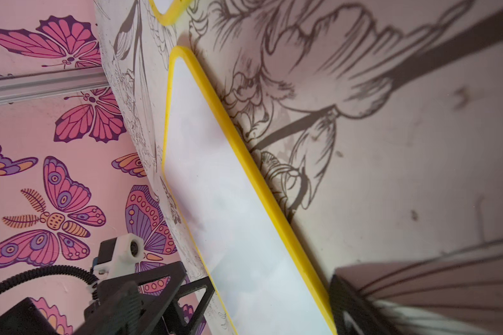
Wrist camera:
Q: What distance lies between the whiteboard at pixel (232, 233) and the tips of the gripper?
A: ~77 mm.
